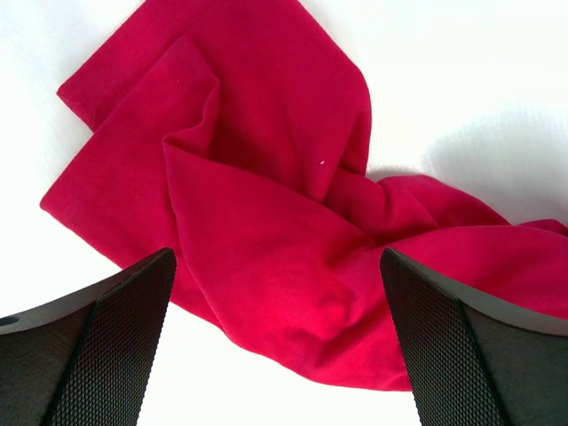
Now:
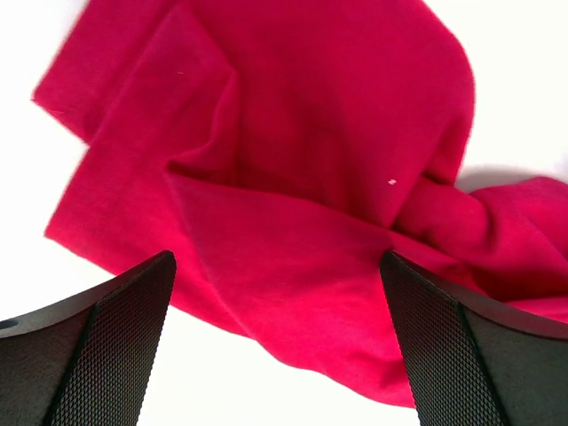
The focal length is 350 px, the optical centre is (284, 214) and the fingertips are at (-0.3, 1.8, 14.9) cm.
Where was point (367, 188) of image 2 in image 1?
[306, 170]
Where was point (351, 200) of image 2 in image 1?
[295, 179]
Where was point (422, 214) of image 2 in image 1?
[342, 193]
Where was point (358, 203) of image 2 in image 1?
[300, 182]
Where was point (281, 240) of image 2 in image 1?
[244, 209]
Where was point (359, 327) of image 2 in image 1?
[300, 299]
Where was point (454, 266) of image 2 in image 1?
[367, 242]
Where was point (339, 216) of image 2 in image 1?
[288, 191]
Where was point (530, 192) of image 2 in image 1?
[414, 180]
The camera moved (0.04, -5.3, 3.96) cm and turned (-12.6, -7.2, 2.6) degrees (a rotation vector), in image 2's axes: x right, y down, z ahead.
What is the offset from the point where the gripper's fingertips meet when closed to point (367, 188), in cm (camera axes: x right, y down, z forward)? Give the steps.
In image 1: (306, 170)
Lens distortion: small
With the camera's turn undone = (306, 170) rotated by (12.6, 7.2, -2.6) degrees = (349, 85)
Parallax in y = 85 - 188 = -103 px
Pixels from centre = 85 - 214 = -129 px
Depth = (focal length * move down - pixels from centre * move ahead) / parallax = (350 * (-5.3) - (-129) * 3.96) / (-103) = (-1855 - (-510.84)) / (-103) = -1344.16 / (-103) = 13.1 cm
Right of the camera = (x - centre x) * depth / focal length = (367 - 284) * 13.1 / 350 = 3.1 cm
Down from the camera = (y - centre y) * depth / focal length = (188 - 214) * 13.1 / 350 = -1.0 cm
From the fingertips = (right, down, depth) - fingertips = (3.1, -1.0, 13.1) - (-0.3, 1.8, 14.9) = (3.4, -2.8, -1.8) cm
Would closing now pinch that exact spot? no
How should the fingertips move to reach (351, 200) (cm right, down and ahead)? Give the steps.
In image 1: (295, 179)
Lens distortion: small
With the camera's turn undone = (295, 179) rotated by (12.6, 7.2, -2.6) degrees = (338, 96)
Parallax in y = 96 - 200 = -104 px
Pixels from centre = 96 - 214 = -118 px
Depth = (focal length * move down - pixels from centre * move ahead) / parallax = (350 * (-5.3) - (-118) * 3.96) / (-104) = (-1855 - (-467.28)) / (-104) = -1387.72 / (-104) = 13.3 cm
Right of the camera = (x - centre x) * depth / focal length = (351 - 284) * 13.3 / 350 = 2.5 cm
Down from the camera = (y - centre y) * depth / focal length = (200 - 214) * 13.3 / 350 = -0.5 cm
From the fingertips = (right, down, depth) - fingertips = (2.5, -0.5, 13.3) - (-0.3, 1.8, 14.9) = (2.8, -2.3, -1.6) cm
Would closing now pinch that exact spot? no
